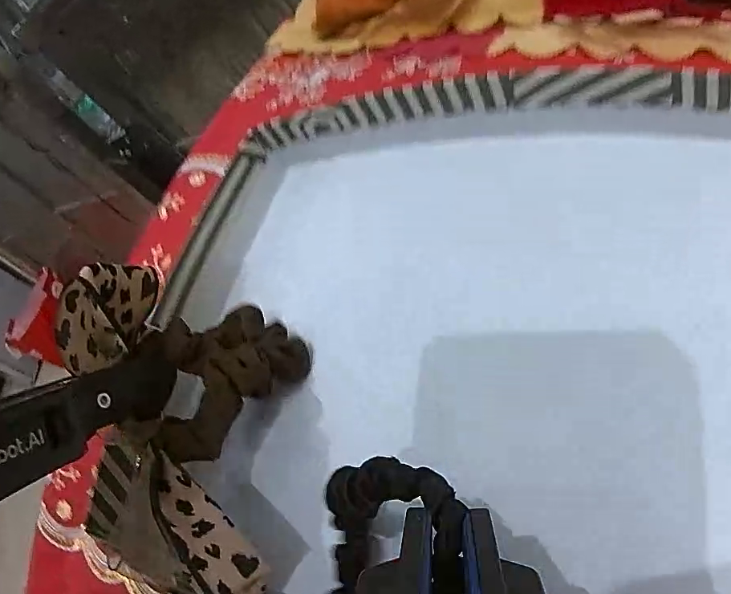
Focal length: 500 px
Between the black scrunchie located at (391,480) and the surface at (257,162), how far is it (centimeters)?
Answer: 20
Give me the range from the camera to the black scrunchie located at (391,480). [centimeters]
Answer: 14
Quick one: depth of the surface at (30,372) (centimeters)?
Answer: 227
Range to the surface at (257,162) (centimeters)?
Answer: 27
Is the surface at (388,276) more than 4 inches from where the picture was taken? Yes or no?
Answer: yes
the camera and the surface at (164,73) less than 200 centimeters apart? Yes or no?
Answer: yes
